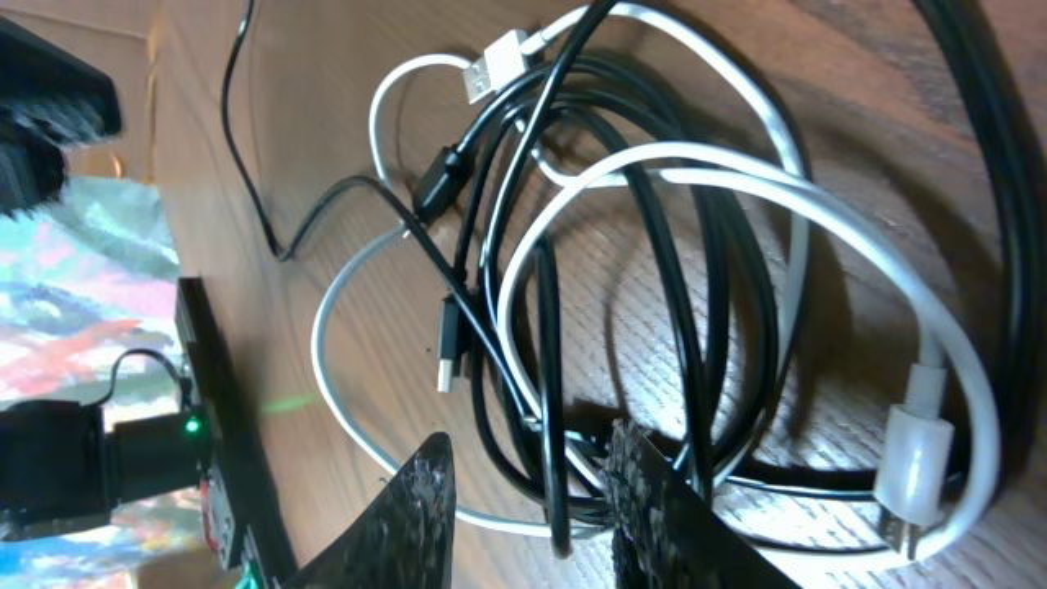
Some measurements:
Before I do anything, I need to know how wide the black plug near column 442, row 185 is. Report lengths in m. 0.015 meters
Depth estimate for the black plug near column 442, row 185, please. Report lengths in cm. 18.6 centimeters
